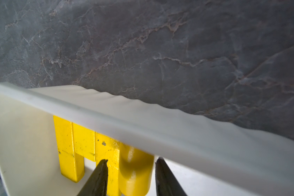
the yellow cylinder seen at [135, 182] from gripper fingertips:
1.0cm
